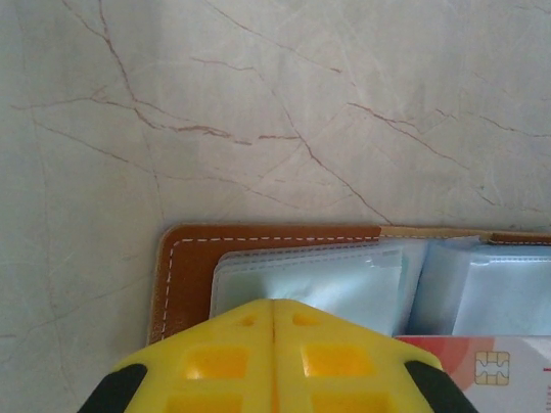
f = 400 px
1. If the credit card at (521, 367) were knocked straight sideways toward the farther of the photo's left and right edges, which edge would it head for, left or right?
Left
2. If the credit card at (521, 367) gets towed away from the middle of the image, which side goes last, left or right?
Left
